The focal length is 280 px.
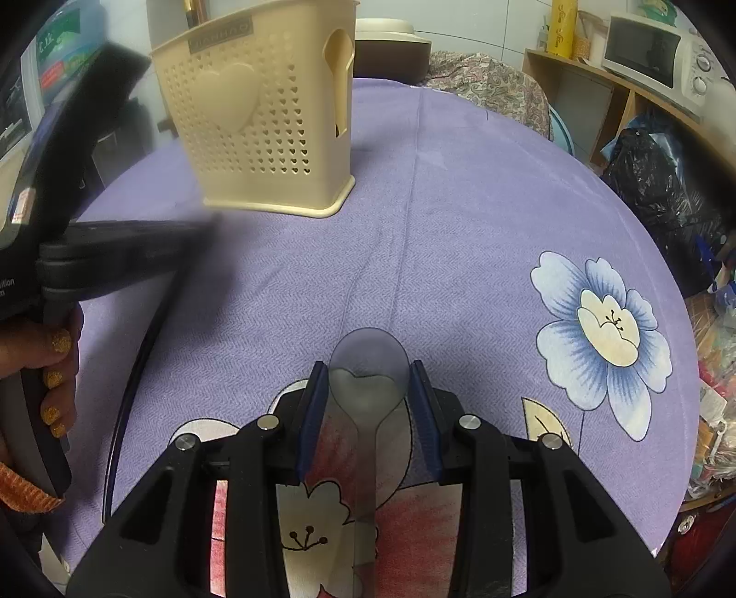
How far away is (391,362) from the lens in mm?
132

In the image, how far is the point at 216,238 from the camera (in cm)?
18.8

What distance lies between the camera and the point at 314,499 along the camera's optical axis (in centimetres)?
9.4

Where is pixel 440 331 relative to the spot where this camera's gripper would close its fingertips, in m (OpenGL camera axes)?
(0.036, 0.019, -0.013)

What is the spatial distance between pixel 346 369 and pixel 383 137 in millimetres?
268

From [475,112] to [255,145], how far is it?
0.377 m

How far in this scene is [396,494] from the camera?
9.5 centimetres

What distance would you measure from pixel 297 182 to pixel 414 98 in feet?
1.150

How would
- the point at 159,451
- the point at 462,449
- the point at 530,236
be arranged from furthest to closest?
the point at 530,236 > the point at 159,451 > the point at 462,449

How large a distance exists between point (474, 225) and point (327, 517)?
199 mm

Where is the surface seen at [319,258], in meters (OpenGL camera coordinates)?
(-0.030, 0.024, -0.173)

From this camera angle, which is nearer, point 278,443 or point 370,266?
point 278,443

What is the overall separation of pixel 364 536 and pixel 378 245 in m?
0.161

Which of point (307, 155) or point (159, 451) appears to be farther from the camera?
point (307, 155)

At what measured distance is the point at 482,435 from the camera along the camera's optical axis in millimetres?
71

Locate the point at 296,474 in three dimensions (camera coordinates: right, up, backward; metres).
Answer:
(-0.020, -0.048, -0.064)

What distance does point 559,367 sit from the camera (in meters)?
0.125

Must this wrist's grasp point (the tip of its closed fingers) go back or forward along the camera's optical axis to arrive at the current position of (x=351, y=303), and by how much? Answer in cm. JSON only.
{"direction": "forward", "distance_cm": 2.4}

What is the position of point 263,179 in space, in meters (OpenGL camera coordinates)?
(-0.076, 0.086, -0.182)

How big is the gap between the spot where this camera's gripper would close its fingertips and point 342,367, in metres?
0.014

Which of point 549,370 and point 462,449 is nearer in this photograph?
point 462,449

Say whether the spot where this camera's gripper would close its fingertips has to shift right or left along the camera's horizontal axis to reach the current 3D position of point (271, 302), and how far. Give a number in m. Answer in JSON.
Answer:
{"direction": "left", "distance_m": 0.056}

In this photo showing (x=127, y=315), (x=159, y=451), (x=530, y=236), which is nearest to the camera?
(x=159, y=451)

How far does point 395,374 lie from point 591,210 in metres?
0.266

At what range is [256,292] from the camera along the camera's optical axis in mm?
158

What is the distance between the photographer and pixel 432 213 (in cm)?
19.9

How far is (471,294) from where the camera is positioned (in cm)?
15.6
